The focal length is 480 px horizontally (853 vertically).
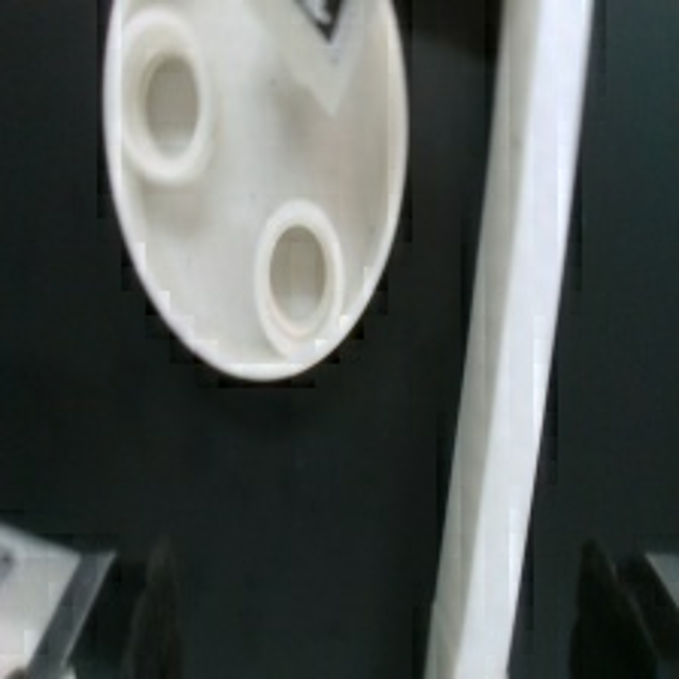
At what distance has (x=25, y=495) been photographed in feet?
0.617

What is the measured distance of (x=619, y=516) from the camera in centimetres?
22.6

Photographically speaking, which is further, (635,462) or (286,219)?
(635,462)

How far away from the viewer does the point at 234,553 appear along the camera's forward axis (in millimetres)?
202

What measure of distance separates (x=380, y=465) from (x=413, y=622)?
0.147 ft

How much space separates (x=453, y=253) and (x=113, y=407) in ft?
0.470

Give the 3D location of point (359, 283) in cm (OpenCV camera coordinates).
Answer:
(0.5, -1.1, 17.8)

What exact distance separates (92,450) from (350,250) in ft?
0.365

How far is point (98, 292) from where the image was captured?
18.6cm

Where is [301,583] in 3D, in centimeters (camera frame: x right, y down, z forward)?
(-1.9, 6.1, 20.7)

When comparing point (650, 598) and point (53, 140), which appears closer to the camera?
point (650, 598)

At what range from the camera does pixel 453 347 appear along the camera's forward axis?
0.684 feet

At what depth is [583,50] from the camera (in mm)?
176

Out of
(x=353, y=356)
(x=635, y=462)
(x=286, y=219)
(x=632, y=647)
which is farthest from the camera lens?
(x=635, y=462)

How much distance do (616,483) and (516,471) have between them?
0.073 m

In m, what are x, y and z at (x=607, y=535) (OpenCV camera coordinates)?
(0.124, 0.053, 0.226)

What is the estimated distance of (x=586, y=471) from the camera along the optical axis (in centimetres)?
22.2

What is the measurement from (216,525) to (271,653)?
0.040 meters

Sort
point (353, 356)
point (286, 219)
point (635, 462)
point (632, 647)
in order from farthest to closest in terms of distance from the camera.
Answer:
point (635, 462) > point (353, 356) > point (286, 219) > point (632, 647)

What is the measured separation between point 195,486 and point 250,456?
23mm

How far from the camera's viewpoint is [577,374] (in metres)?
0.217

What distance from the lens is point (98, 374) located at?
18.8 centimetres

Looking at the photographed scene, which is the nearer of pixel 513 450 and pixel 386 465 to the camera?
pixel 513 450
